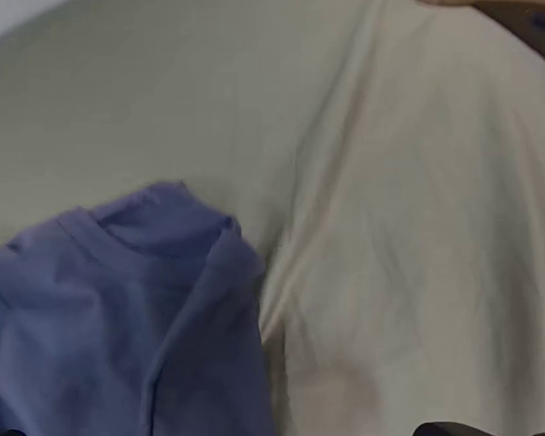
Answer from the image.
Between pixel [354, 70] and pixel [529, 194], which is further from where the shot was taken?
Pixel [354, 70].
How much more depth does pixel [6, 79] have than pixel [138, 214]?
Approximately 0.269 meters.
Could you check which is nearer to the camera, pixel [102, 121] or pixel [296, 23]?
Pixel [102, 121].
